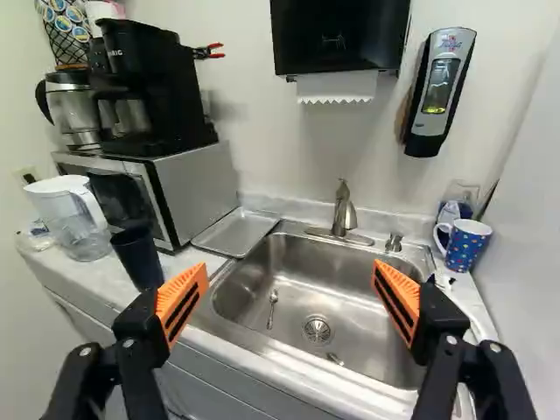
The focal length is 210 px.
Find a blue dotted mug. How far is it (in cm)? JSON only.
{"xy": [468, 246], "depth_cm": 56.1}
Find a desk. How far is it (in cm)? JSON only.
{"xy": [96, 278], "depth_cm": 61.0}
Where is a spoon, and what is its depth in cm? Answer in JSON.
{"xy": [272, 308], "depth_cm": 75.1}
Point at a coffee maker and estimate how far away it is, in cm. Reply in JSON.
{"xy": [152, 87], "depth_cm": 57.2}
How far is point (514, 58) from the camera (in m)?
0.475
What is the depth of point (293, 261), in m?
0.816
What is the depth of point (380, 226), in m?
0.771
